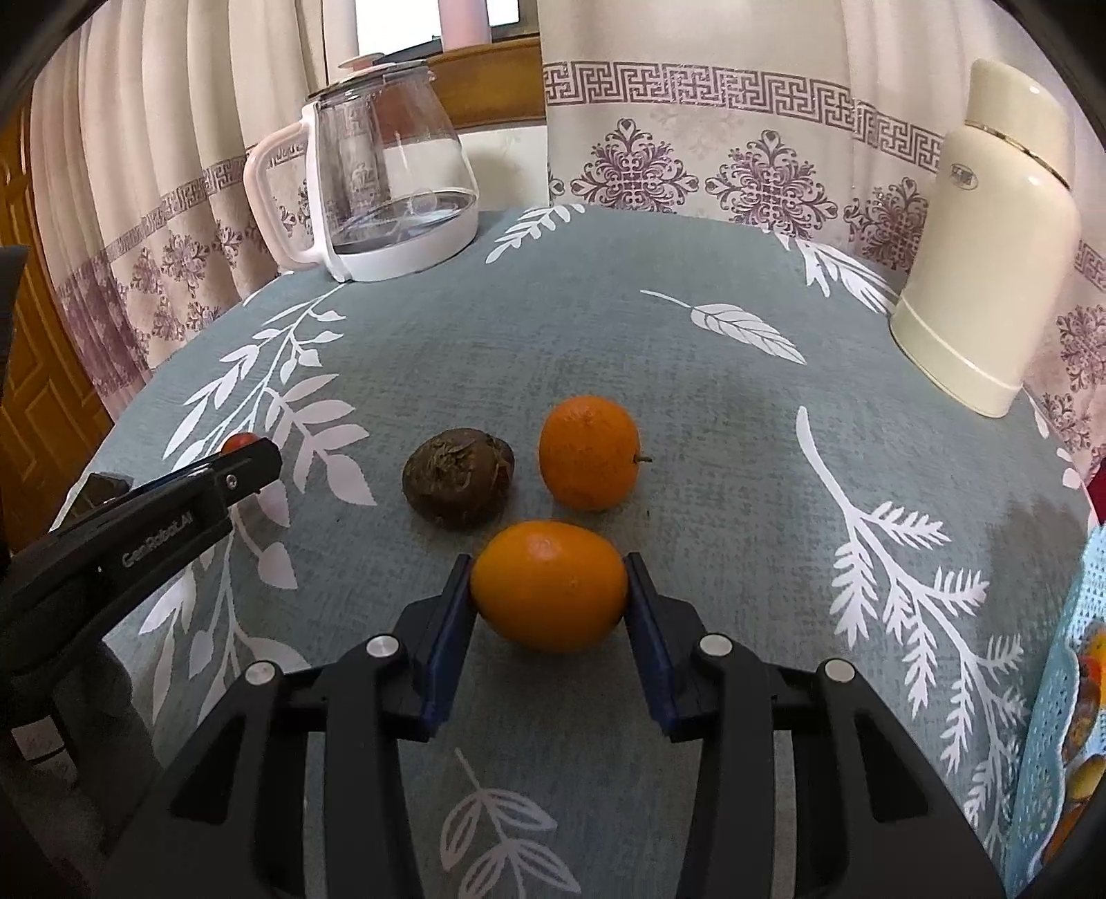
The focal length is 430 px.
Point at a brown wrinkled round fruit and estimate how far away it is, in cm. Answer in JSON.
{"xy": [459, 476], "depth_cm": 14.4}
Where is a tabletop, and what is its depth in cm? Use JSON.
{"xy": [622, 332], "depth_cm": 22.5}
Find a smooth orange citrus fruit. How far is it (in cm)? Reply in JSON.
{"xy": [549, 588], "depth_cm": 9.4}
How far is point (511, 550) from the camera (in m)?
0.100
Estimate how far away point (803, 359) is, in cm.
20.2
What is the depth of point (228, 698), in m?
0.051
